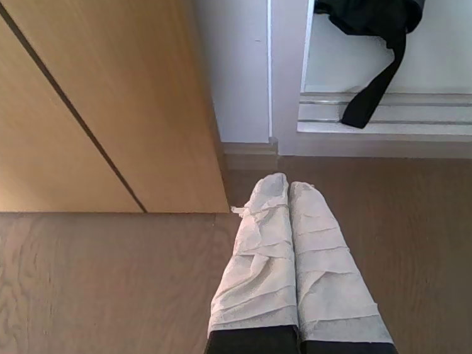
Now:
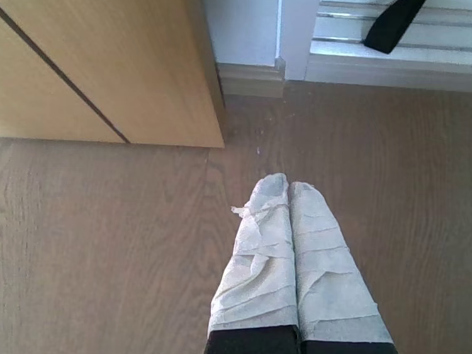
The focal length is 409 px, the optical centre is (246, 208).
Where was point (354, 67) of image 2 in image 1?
[335, 142]
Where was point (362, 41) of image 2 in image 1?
[339, 120]
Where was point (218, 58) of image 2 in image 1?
[221, 137]
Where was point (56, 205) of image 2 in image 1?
[79, 269]
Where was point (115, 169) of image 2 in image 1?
[133, 235]
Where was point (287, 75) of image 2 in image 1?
[280, 150]
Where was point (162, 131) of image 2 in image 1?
[175, 198]
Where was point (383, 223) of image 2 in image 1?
[374, 272]
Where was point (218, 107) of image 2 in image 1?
[222, 173]
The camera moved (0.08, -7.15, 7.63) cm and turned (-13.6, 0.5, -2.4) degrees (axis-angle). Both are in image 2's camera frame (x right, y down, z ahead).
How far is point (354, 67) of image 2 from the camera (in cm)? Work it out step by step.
Match in image 1: (335, 142)
Lens distortion: small
Without the rotation = (335, 142) rotated by (13.6, -0.5, 2.4) degrees = (342, 41)
Parallax in y = 41 - 67 = -26 px
Pixels from centre = 41 - 208 = -167 px
Depth = (focal length * move down - pixels from centre * move ahead) / parallax = (409 * (-7.15) - (-167) * 7.63) / (-26) = (-2924.35 - (-1274.21)) / (-26) = -1650.14 / (-26) = 63.5 cm
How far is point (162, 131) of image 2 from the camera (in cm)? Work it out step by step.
Match in image 1: (175, 198)
Lens distortion: small
Without the rotation = (175, 198) rotated by (13.6, -0.5, 2.4) degrees = (171, 95)
Parallax in y = 95 - 131 = -36 px
Pixels from centre = 95 - 208 = -113 px
Depth = (focal length * move down - pixels from centre * move ahead) / parallax = (409 * (-7.15) - (-113) * 7.63) / (-36) = (-2924.35 - (-862.19)) / (-36) = -2062.16 / (-36) = 57.3 cm
